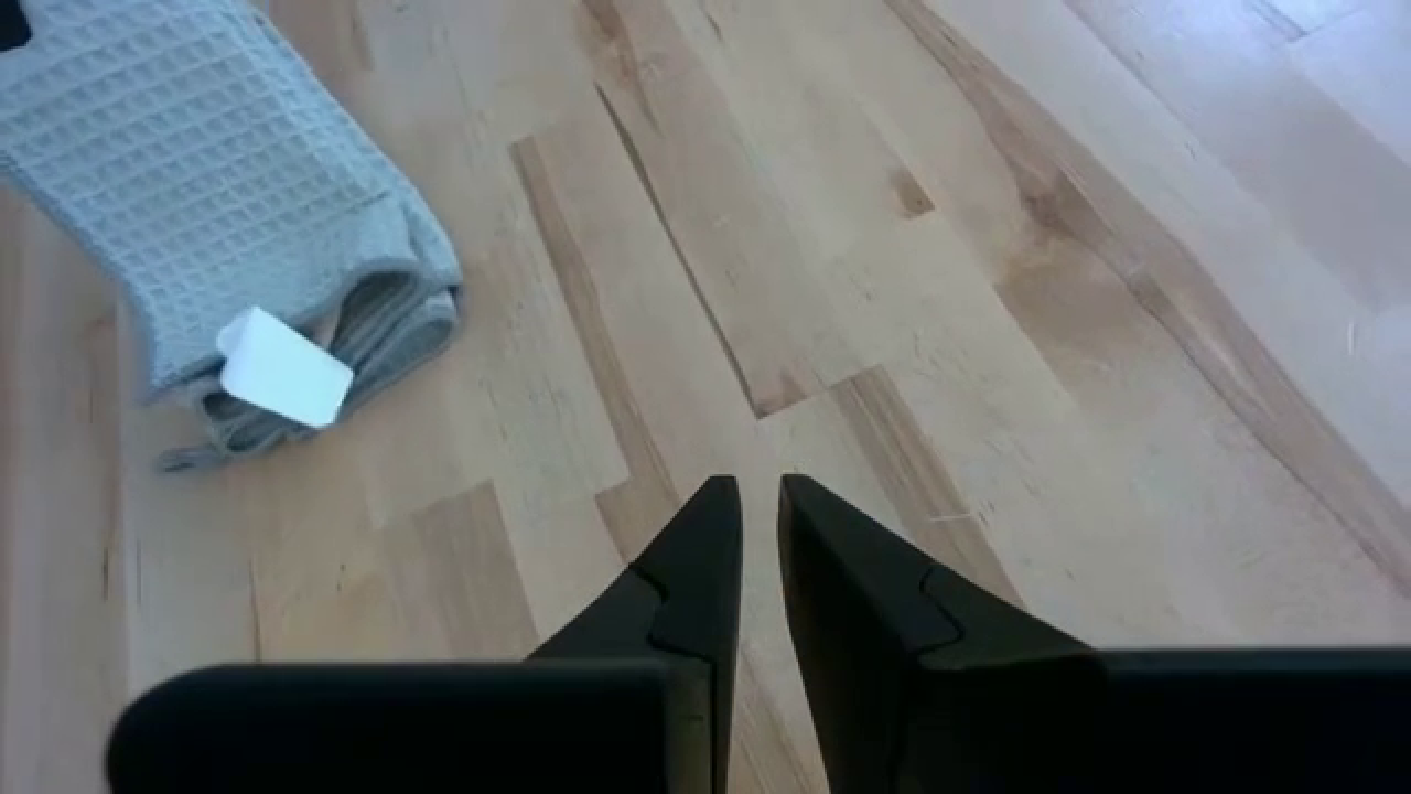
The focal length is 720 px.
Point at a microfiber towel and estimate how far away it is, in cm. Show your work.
Pixel: (210, 153)
Endpoints: (102, 265), (338, 102)
Size in pixels = sqrt((338 - 102)**2 + (265 - 102)**2) = 287 px
Physical size ~ 9.6 cm
Distance from the camera = focal length * physical size / size in pixels = 720 * 9.6 / 287 = 24.1 cm
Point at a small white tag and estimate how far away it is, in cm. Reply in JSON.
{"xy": [285, 367], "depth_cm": 23.8}
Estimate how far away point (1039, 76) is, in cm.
26.2
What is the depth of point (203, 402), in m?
0.247
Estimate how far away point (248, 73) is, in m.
0.235
